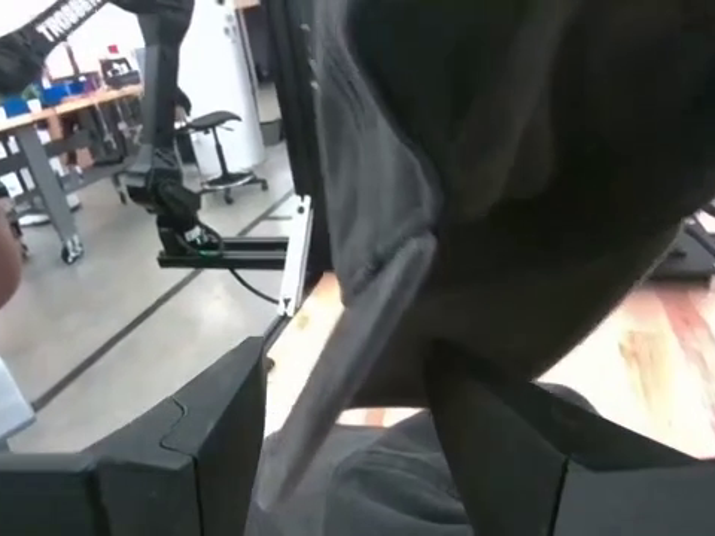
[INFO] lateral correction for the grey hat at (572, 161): right
